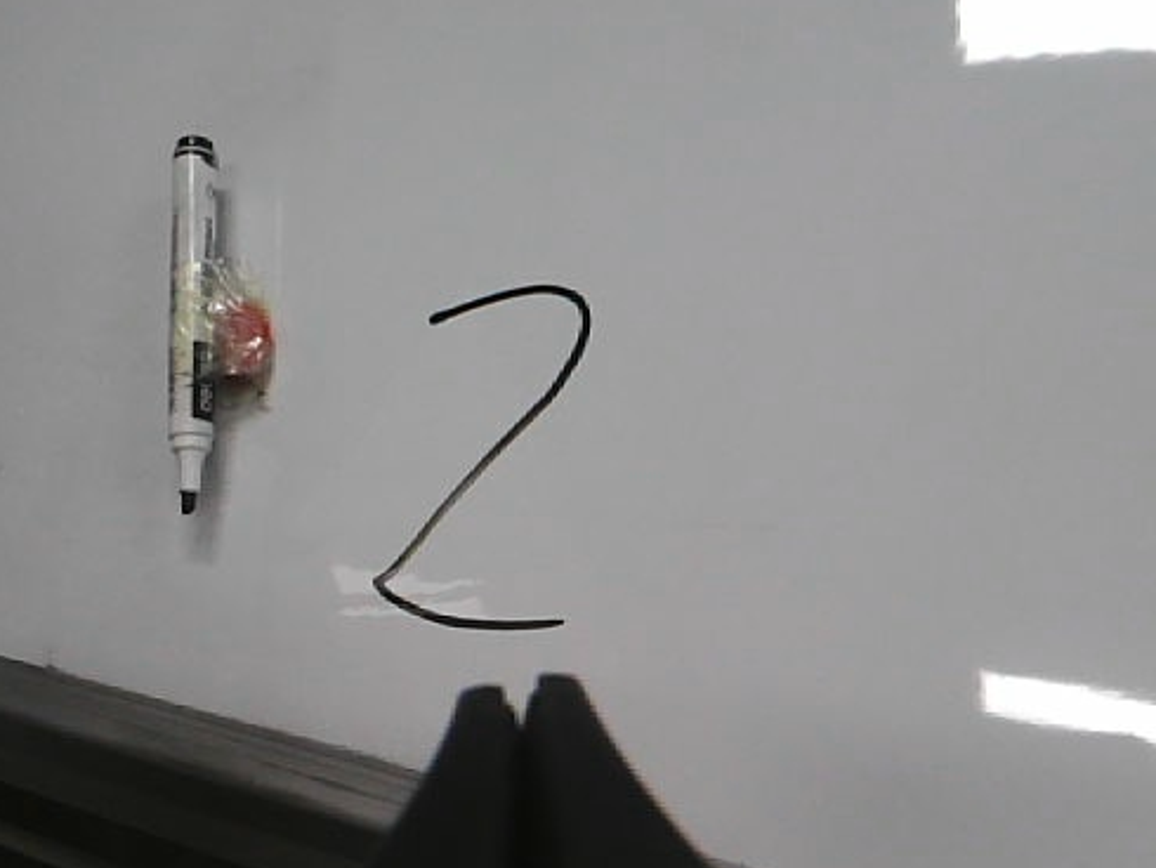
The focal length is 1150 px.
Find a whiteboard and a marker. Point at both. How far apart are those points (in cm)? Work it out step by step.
Whiteboard: at (904, 425), depth: about 31.1 cm
Marker: at (192, 331), depth: about 39.9 cm
Offset across the image: about 21.9 cm
Depth offset = 39.9 - 31.1 = 8.8 cm
Straight-line distance = sqrt(offset across the image^2 + depth offset^2) = sqrt(21.9^2 + 8.8^2) = 23.6 cm
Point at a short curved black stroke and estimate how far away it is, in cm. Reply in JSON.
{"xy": [522, 291], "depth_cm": 37.3}
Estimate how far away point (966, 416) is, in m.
0.305
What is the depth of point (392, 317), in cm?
39.4
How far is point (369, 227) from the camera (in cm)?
40.8
